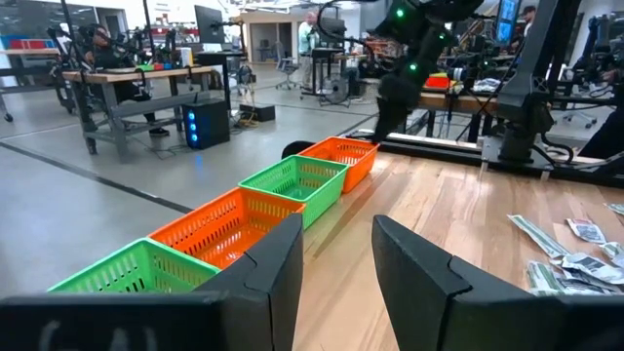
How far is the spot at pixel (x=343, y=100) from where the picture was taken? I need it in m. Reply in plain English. Estimated at 5.47 metres.
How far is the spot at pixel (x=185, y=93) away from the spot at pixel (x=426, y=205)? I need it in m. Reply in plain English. roughly 3.43 metres
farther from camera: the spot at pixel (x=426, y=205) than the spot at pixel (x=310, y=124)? no
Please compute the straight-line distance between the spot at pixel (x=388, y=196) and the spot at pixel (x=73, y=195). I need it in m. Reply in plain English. Straight line: 2.69 metres.
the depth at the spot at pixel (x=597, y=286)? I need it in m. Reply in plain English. I'd estimate 0.33 metres.
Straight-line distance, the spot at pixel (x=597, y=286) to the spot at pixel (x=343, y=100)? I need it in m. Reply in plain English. approx 5.35 metres
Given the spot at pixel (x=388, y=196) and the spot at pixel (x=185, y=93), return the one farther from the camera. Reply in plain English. The spot at pixel (x=185, y=93) lies farther out.
